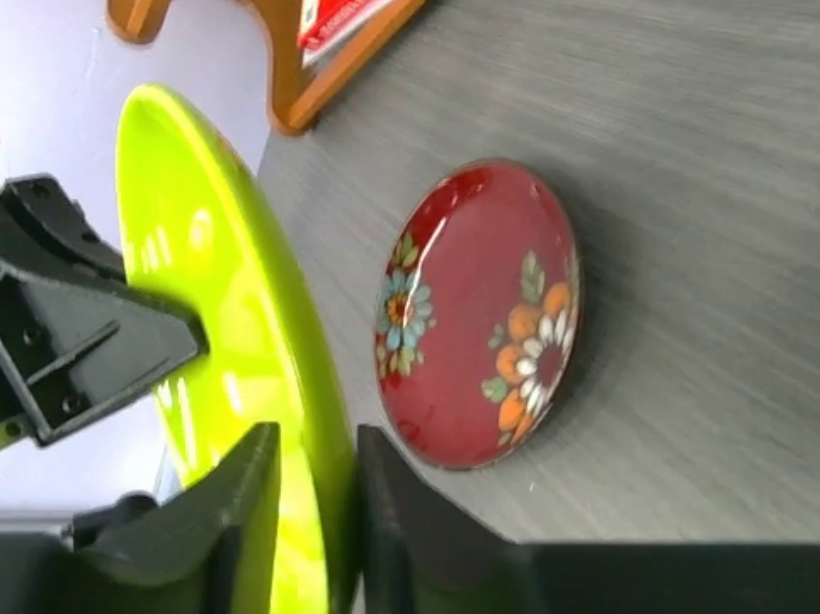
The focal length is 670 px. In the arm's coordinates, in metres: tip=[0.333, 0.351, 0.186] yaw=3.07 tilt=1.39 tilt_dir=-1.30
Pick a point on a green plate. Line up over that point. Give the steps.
Green plate: pixel (215, 254)
Going straight down, the gripper lands at: (741, 483)
Offset right in the image ≈ -0.038 m
Offset up in the image ≈ 0.057 m
Image right, in the arm's axes = (cos(yaw), sin(yaw)) = (cos(3.07), sin(3.07)) = (-0.997, 0.072)
Image up, in the arm's axes = (-sin(yaw), cos(yaw)) = (-0.072, -0.997)
Move = offset right × image right + offset up × image up = -0.038 × (-0.997, 0.072) + 0.057 × (-0.072, -0.997) = (0.034, -0.060) m
Target = tip + move = (0.333, 0.351) + (0.034, -0.060) = (0.367, 0.291) m
Length of the move = √(0.034² + (-0.060)²) = 0.069 m
Lined up already (within 0.02 m)? 0.069 ≥ 0.02, so no
